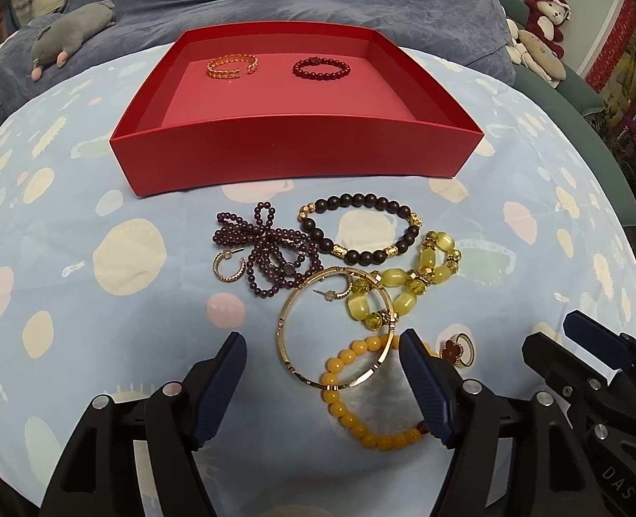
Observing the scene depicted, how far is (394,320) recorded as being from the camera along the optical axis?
134mm

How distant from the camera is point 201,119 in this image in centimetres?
19.1

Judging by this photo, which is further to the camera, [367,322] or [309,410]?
[367,322]

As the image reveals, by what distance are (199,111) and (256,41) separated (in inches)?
5.93

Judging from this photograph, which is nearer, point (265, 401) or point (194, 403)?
point (194, 403)

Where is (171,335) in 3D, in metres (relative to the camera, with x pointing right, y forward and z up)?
(-0.073, 0.117, -0.038)

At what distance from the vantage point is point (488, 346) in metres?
0.14

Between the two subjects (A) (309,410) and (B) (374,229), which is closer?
(A) (309,410)

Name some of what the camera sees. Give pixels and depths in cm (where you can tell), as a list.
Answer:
- red clover [456, 350]: 12.5 cm
- orange bead bracelet [364, 399]
- black bead bracelet [360, 230]
- thin gold bangle [335, 328]
- dark red bead bracelet [320, 67]
- small gold hoop earring [228, 265]

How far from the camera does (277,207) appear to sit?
158 mm

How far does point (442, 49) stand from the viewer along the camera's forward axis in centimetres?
68.8

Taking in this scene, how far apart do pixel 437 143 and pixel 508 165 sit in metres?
0.15

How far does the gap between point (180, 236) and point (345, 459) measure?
0.481 ft

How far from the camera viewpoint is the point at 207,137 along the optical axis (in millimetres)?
125

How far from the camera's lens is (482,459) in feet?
0.14

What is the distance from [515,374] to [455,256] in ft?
0.29

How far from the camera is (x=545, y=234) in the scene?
19.2 cm

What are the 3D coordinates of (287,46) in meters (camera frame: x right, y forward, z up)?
(-0.039, 0.264, 0.267)
